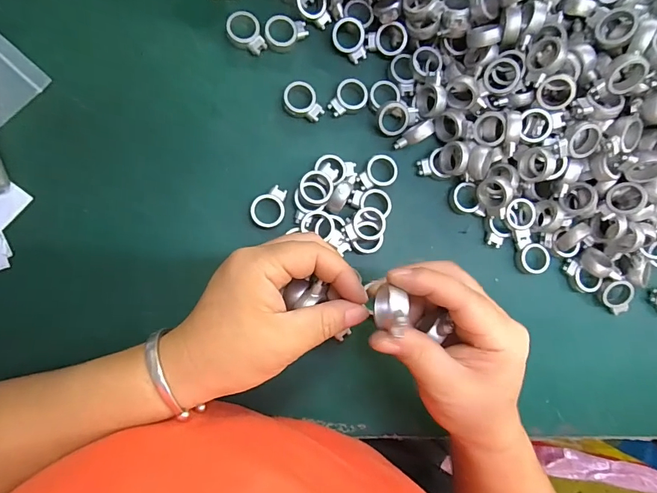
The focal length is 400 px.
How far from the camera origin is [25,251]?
286 mm

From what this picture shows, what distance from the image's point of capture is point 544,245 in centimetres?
33.8

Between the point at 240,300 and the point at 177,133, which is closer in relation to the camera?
the point at 240,300

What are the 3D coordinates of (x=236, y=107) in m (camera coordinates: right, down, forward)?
(-0.074, -0.111, 0.317)

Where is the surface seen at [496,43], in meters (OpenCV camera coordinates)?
(0.131, -0.158, 0.310)

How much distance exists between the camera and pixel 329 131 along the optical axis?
32.5 cm

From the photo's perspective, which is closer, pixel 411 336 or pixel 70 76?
pixel 411 336

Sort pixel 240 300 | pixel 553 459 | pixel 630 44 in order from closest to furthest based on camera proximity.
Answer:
pixel 240 300
pixel 630 44
pixel 553 459

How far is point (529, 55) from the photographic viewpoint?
303 millimetres

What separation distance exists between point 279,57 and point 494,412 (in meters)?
0.295

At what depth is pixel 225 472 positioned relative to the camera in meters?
0.186

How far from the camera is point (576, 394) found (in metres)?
0.340

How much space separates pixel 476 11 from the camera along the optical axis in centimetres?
30.4

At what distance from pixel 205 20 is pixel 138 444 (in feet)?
0.992

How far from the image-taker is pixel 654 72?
28.4 cm

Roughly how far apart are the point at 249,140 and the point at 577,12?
26.7 centimetres

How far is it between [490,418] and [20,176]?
35.2 centimetres

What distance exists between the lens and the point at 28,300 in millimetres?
284

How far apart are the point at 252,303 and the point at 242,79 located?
0.662 ft

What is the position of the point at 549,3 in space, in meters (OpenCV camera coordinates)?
(0.164, -0.180, 0.295)

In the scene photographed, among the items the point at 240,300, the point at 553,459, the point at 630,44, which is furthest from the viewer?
the point at 553,459

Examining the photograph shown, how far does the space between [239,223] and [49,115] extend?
6.31 inches
